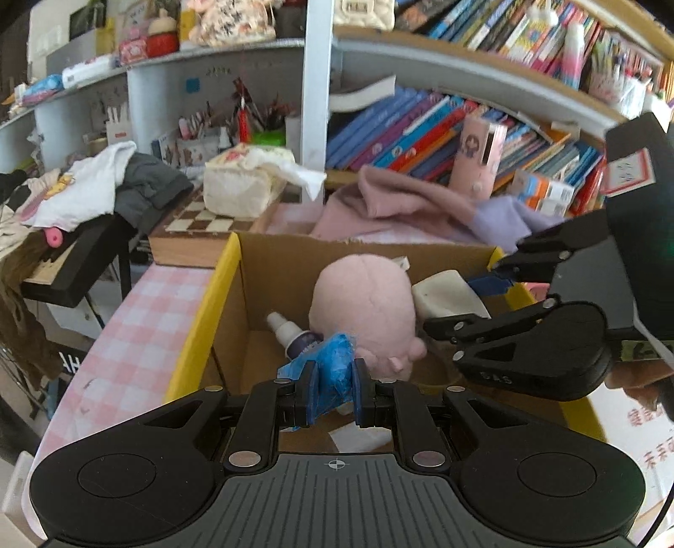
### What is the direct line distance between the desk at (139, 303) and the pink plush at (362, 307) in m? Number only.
0.295

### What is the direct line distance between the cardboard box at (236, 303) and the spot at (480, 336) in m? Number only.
0.187

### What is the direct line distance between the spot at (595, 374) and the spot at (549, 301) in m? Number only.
0.051

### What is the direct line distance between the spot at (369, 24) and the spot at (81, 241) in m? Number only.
0.589

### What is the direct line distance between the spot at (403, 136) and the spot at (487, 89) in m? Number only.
0.287

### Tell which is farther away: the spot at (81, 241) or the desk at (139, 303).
spot at (81, 241)

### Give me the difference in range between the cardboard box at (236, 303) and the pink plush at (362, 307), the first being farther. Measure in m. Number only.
0.045

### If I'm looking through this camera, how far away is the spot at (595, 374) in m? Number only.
0.090

